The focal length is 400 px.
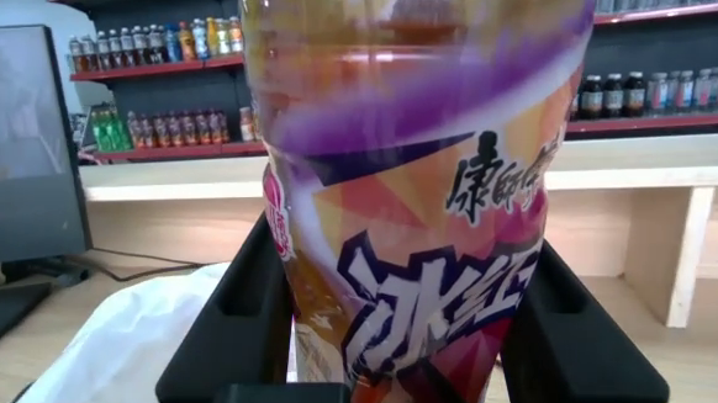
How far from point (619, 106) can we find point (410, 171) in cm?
196.2

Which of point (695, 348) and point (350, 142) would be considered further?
point (695, 348)

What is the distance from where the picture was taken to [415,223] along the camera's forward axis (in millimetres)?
65

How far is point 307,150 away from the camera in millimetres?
63

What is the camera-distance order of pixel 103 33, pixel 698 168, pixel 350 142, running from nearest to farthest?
pixel 350 142, pixel 698 168, pixel 103 33

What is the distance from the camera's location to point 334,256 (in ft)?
0.231

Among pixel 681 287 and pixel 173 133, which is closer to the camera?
pixel 681 287

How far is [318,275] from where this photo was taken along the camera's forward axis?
2.94 inches

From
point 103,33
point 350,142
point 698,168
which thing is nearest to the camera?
point 350,142

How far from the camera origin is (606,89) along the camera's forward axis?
1692 mm

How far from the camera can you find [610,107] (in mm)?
1674

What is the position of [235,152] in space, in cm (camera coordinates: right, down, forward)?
(-62.6, -24.6, 202.0)

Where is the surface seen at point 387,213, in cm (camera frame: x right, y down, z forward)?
(0.4, 0.2, 6.5)

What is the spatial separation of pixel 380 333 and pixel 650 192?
0.507 meters

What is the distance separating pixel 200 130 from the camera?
2.014 m

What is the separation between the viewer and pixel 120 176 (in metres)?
0.571

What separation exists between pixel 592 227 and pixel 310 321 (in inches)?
21.11

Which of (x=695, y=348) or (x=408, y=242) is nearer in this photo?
(x=408, y=242)

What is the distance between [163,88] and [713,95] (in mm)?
2526

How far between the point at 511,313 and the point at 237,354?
2.15 inches

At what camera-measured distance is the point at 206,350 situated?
0.233 ft

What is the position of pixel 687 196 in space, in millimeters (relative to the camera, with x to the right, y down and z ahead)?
(324, -5, 397)

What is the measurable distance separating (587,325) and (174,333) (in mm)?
373
